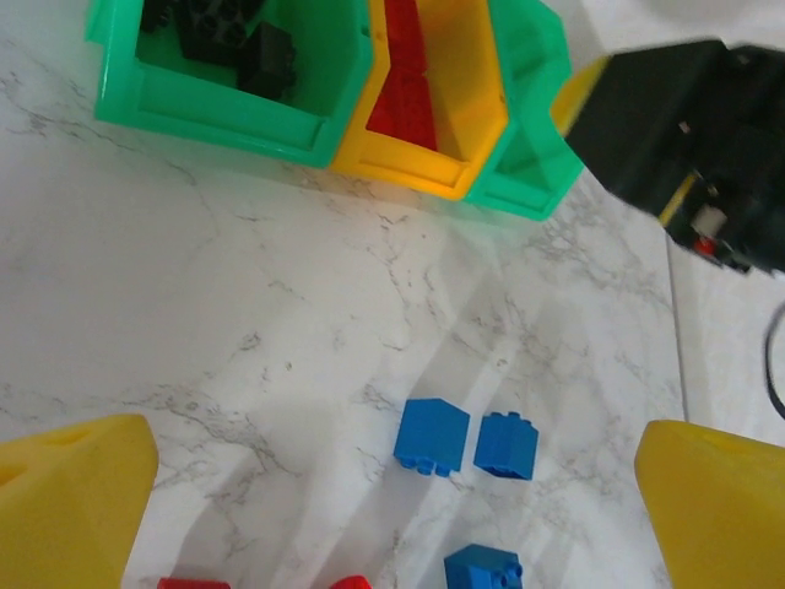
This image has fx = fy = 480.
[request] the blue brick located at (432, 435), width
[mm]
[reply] I'd say 43 mm.
